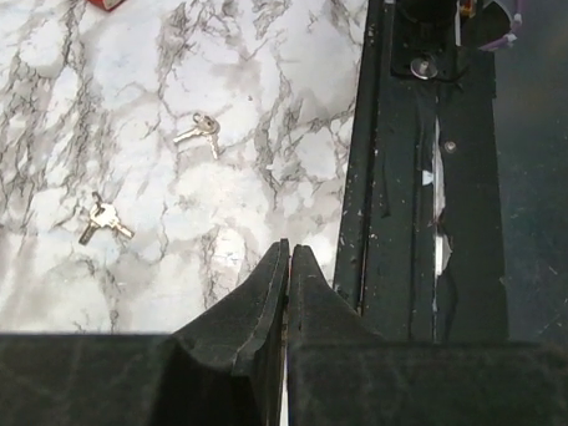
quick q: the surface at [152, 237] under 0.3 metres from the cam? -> No
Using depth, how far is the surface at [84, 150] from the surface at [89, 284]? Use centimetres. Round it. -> Estimated: 13 centimetres.
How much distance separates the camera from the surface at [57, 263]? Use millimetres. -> About 420 millimetres.
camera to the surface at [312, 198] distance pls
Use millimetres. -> I'd say 450 millimetres.
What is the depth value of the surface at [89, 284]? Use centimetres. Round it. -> Its depth is about 41 centimetres.
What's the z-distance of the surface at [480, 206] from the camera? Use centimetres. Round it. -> 45 centimetres, roughly.
